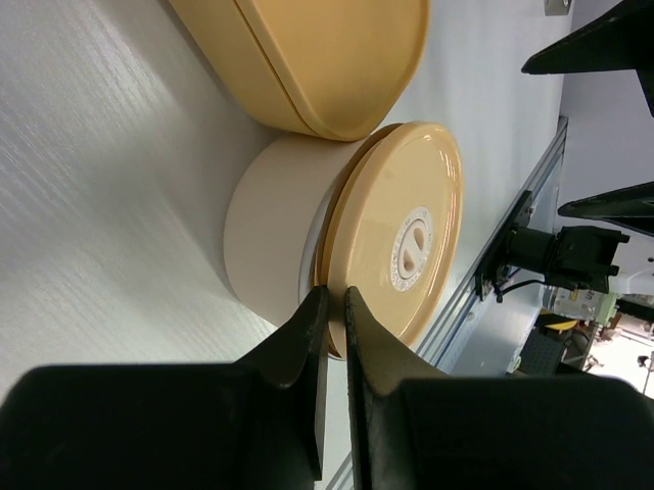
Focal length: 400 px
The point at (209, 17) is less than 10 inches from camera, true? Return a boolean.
true
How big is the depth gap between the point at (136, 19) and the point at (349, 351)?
2.2 inches
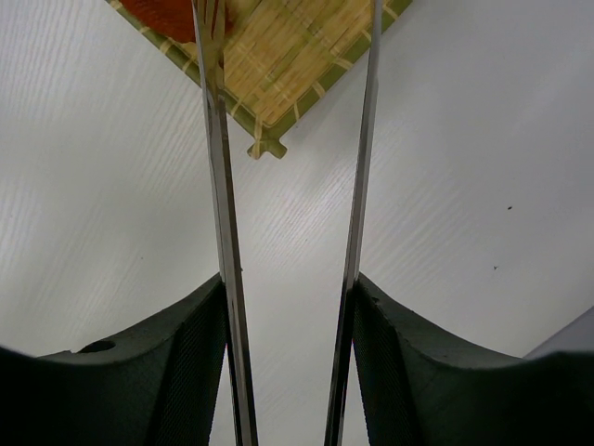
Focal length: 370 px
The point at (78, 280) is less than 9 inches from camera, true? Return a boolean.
false
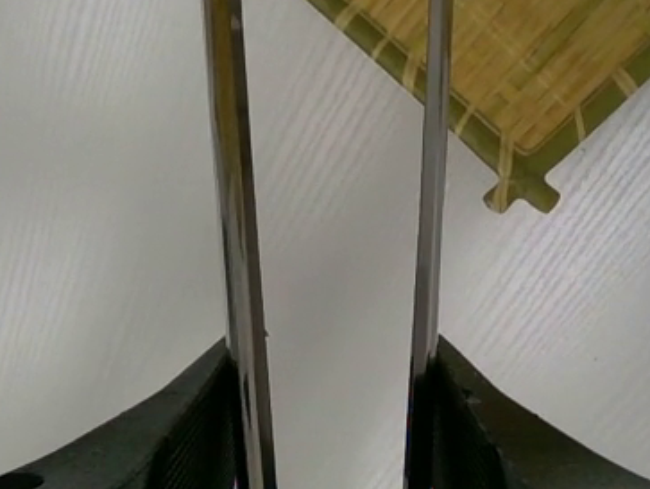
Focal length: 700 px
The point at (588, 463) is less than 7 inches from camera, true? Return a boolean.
true
